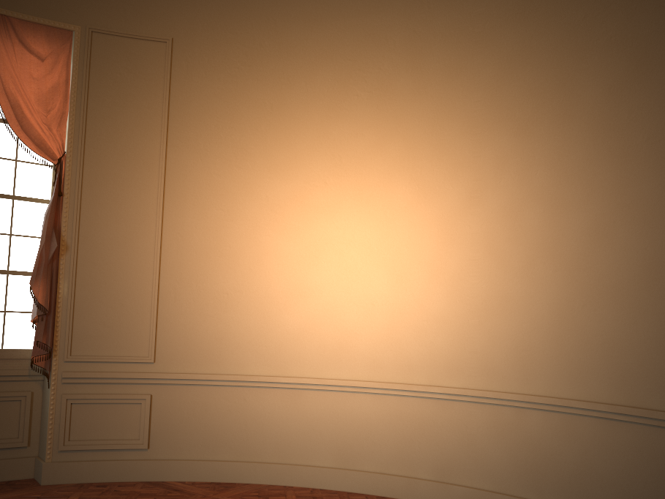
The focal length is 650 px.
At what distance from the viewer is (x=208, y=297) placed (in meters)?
5.56

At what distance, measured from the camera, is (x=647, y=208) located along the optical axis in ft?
12.9

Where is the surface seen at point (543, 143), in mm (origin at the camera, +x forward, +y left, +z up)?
(4620, -1505, 759)

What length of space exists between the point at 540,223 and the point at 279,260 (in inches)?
86.1

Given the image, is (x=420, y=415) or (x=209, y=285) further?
(x=209, y=285)

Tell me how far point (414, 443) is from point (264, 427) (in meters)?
1.28

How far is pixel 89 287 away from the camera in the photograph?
5418 mm

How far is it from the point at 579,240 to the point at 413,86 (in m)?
1.92

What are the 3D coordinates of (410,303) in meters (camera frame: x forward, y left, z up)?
(5.14, -0.62, -0.43)

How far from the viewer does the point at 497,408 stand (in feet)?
15.2

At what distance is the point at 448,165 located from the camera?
16.8ft

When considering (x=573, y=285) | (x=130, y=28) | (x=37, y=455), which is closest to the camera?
(x=573, y=285)

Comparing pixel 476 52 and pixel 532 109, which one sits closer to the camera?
pixel 532 109

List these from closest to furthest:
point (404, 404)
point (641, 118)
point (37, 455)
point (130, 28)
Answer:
1. point (641, 118)
2. point (404, 404)
3. point (37, 455)
4. point (130, 28)

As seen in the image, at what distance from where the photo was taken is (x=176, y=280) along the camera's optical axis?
5565 mm

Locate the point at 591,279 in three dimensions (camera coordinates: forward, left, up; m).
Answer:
(4.22, -1.71, -0.20)

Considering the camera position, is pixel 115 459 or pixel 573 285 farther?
pixel 115 459

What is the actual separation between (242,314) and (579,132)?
302 cm

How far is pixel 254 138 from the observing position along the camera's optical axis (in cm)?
572

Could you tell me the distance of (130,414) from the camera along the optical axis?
538cm

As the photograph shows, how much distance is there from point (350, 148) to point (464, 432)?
2490 millimetres

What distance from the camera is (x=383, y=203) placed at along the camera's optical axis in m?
5.36

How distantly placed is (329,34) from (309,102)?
0.63m
